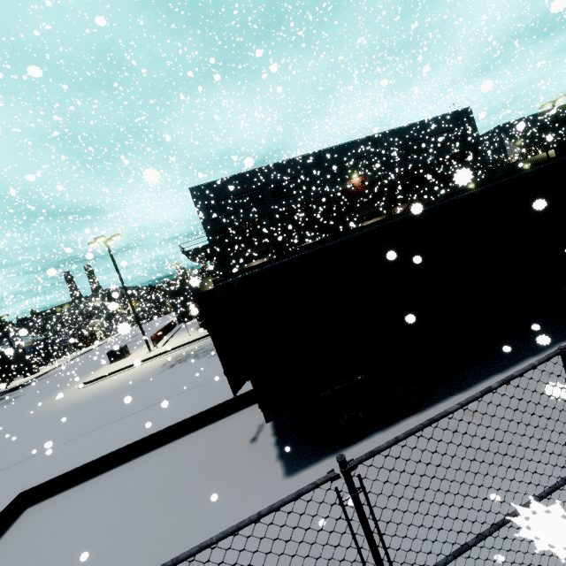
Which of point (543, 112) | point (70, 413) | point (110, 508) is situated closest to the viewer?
point (110, 508)

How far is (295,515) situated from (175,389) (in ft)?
30.5

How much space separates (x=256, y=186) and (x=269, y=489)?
33.2m

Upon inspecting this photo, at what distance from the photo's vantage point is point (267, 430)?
7.18 meters

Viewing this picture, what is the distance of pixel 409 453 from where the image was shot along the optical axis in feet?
16.2

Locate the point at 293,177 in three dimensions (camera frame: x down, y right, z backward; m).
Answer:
(-13.19, 1.27, -35.31)

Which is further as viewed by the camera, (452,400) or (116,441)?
(116,441)

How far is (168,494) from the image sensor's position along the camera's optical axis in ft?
20.0

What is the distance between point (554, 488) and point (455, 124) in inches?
1969

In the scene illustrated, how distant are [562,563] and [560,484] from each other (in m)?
1.09

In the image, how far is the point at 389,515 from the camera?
3.97 meters

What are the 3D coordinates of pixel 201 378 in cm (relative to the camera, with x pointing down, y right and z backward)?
(426, -363, -1256)

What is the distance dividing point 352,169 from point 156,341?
102ft

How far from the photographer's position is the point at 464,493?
376cm

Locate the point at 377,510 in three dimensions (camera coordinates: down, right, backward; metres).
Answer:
(3.33, 1.38, -4.14)

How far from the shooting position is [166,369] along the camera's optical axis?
55.0 ft

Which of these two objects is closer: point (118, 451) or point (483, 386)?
point (483, 386)

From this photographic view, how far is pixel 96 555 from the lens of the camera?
5.17 metres

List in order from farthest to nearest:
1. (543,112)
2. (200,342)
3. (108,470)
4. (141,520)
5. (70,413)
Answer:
(543,112) → (200,342) → (70,413) → (108,470) → (141,520)

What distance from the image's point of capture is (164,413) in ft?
30.9

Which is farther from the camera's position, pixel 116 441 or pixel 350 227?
pixel 350 227

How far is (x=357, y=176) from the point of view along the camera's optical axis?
122 ft

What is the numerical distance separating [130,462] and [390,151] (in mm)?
42233
